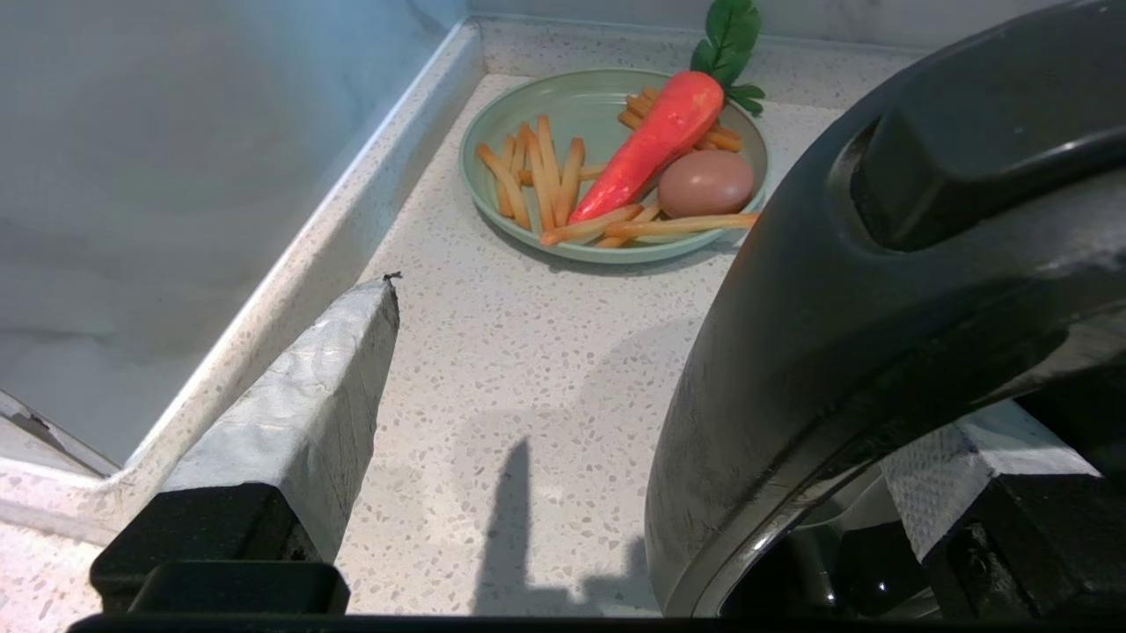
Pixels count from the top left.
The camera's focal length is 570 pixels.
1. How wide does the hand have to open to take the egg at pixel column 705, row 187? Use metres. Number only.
0.056
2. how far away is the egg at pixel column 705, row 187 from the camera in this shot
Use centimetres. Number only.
32.9
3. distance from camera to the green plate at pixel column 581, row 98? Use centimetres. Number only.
43.1
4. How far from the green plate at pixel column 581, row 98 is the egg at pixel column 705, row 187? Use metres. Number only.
0.155
